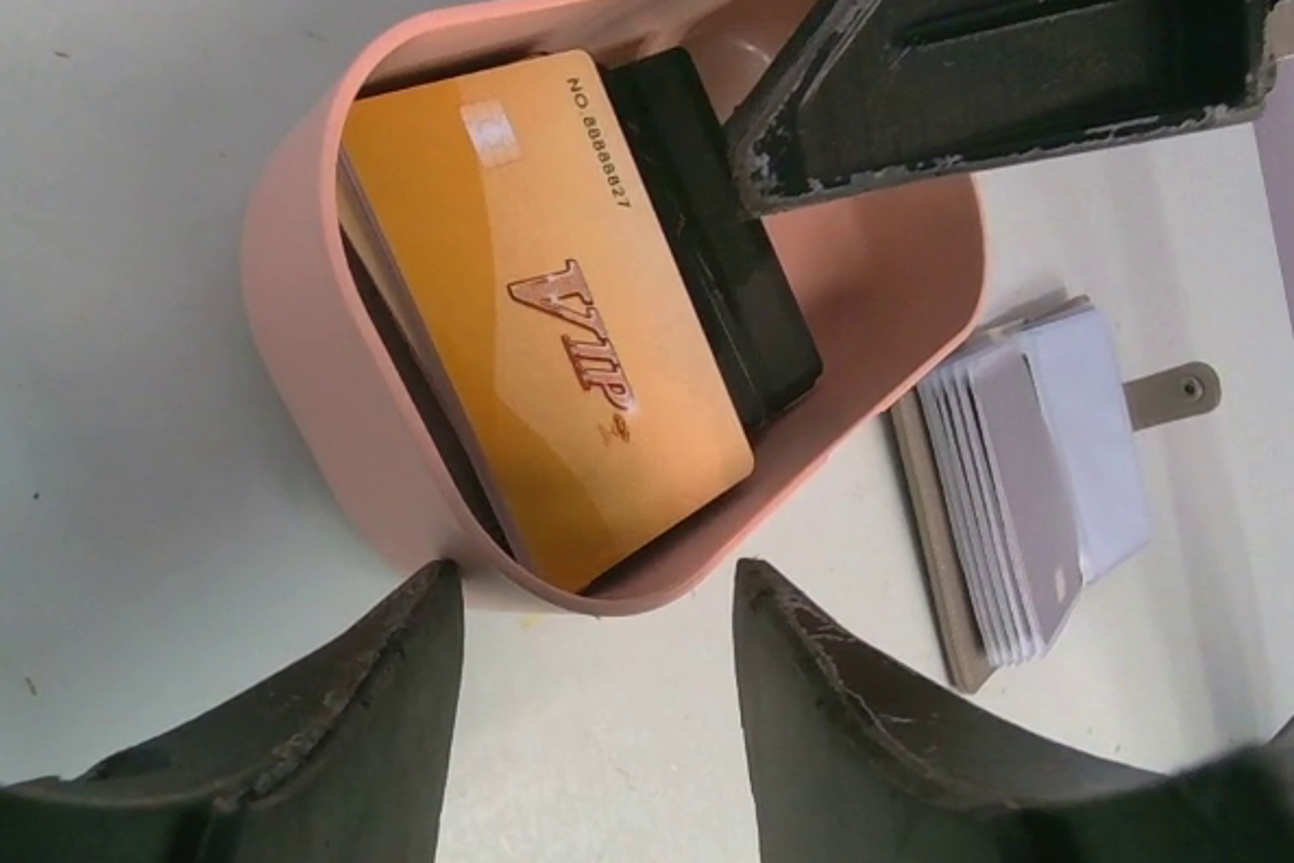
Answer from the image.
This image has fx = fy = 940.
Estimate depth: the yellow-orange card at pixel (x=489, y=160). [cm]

15.8cm

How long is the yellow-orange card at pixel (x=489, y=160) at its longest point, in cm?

8.6cm

